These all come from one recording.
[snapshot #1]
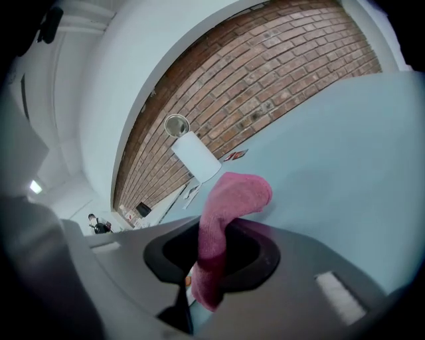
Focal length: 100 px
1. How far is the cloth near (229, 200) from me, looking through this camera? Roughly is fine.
Roughly 3 in from the viewpoint.
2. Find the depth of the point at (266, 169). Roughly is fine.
I'd estimate 8 in.
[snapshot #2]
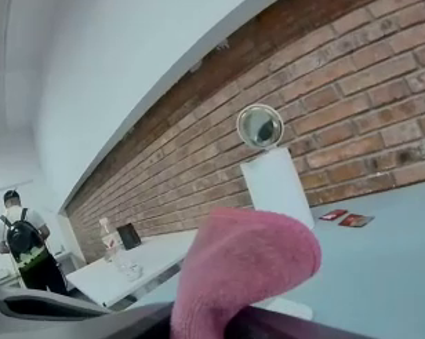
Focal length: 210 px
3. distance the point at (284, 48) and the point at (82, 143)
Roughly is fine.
62 in
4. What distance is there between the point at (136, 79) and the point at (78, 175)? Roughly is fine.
That's roughly 52 in.
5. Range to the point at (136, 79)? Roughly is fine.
Looks like 37 in.
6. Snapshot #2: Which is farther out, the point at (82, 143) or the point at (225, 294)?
The point at (82, 143) is farther.
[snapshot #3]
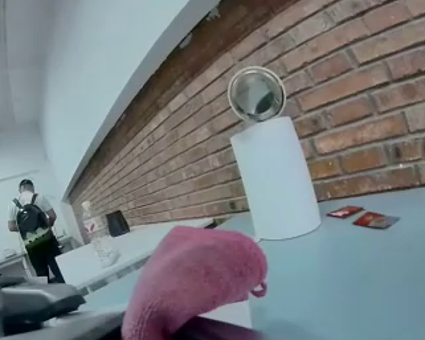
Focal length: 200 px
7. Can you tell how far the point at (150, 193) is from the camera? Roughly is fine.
Approximately 44 in.
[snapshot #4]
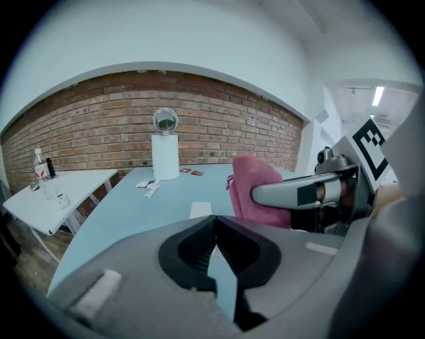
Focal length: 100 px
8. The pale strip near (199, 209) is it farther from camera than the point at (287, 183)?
yes
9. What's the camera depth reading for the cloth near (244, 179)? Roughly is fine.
Around 5 in.
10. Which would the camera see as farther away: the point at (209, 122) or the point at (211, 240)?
The more distant is the point at (209, 122).
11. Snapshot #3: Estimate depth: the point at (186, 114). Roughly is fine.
Somewhere near 33 in.
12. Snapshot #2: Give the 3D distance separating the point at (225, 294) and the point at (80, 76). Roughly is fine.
Just about 69 in.
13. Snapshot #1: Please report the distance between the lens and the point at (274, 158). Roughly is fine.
Roughly 8 in from the viewpoint.
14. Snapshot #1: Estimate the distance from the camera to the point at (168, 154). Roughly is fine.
I'd estimate 30 in.
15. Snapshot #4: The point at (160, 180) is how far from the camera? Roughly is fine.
It's about 18 in away.
